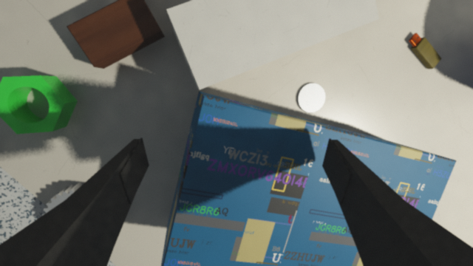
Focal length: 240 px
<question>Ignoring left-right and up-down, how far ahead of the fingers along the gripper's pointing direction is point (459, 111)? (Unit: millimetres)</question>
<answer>92 millimetres</answer>
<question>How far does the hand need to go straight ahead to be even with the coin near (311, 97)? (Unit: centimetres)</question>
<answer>7.0 centimetres</answer>
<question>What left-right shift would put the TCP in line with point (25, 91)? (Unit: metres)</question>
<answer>Left 0.127 metres</answer>
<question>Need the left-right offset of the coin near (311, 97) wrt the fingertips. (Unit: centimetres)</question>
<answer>Right 5.8 centimetres</answer>
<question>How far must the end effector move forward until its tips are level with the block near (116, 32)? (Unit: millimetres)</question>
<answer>46 millimetres</answer>
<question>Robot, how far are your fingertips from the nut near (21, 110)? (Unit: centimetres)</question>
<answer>13.2 centimetres</answer>
